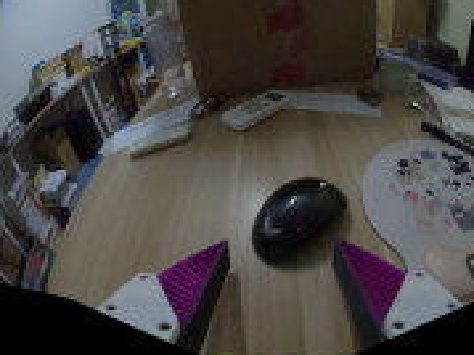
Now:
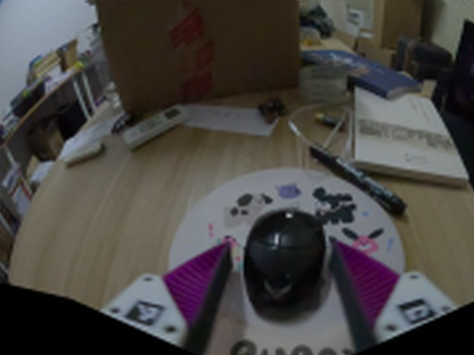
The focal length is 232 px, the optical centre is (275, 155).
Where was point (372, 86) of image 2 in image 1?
[431, 78]
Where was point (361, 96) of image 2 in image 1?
[428, 87]
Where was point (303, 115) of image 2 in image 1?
[394, 101]
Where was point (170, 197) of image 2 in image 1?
[330, 169]
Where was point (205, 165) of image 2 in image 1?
[345, 140]
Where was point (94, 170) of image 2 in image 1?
[191, 157]
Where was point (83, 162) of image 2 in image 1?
[163, 151]
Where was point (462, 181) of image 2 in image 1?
out of view
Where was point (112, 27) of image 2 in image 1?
[195, 6]
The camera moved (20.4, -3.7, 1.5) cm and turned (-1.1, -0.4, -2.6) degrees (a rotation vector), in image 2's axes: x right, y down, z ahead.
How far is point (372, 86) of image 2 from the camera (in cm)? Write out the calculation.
Same point in image 1: (431, 78)
Lens distortion: too large to triangulate
Depth ≈ 42.3 cm
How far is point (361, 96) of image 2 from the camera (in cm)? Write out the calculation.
Same point in image 1: (428, 87)
Lens distortion: too large to triangulate
Depth ≈ 41.6 cm
